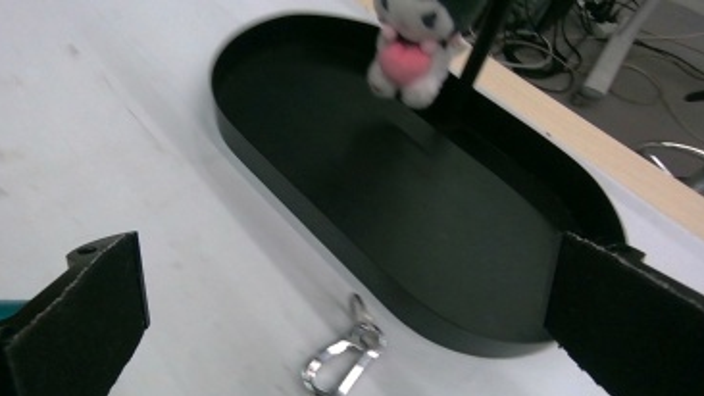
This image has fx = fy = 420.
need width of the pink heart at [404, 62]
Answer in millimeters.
Around 26 millimeters.
